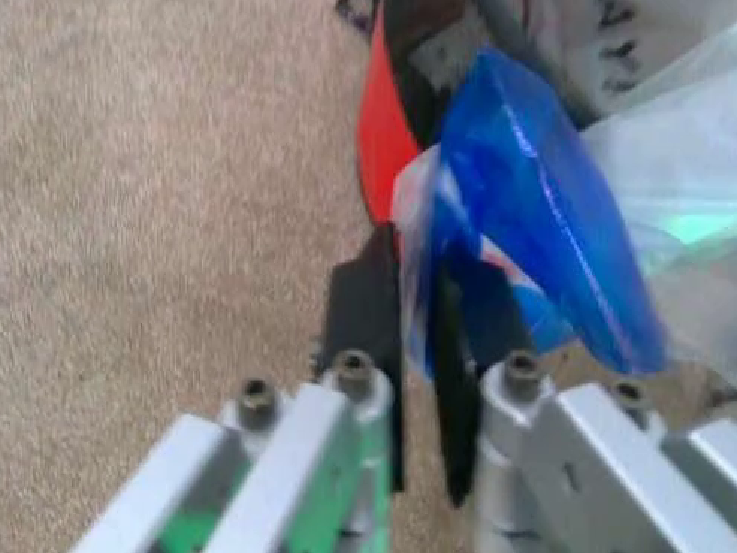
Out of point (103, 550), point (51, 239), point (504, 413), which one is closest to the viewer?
point (103, 550)

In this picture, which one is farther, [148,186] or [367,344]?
[148,186]

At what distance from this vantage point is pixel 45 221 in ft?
1.161

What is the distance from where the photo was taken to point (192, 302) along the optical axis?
37.0 cm

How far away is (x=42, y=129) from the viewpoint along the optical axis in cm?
36.2

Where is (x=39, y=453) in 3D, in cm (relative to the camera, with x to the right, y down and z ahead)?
(-22.6, 9.1, 33.3)

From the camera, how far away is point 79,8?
38.0 centimetres

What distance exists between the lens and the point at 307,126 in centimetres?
41.1

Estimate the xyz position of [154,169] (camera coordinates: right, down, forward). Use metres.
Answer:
(-0.167, -0.063, 0.377)

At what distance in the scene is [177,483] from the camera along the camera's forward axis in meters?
0.070

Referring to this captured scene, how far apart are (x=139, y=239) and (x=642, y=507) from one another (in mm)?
372

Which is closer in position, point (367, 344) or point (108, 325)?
point (367, 344)

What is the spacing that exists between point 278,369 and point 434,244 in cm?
28.0

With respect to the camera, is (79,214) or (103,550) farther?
(79,214)

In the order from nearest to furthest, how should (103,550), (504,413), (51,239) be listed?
(103,550), (504,413), (51,239)

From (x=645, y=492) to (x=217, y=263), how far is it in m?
0.351

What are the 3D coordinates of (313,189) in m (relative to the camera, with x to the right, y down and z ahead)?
(-0.046, -0.055, 0.405)

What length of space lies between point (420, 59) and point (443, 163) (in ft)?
0.368

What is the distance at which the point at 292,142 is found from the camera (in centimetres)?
40.6

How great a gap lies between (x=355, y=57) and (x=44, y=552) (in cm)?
36.7

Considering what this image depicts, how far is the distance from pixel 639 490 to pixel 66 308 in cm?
38.2

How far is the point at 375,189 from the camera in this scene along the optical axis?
1.173 feet

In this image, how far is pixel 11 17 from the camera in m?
0.368
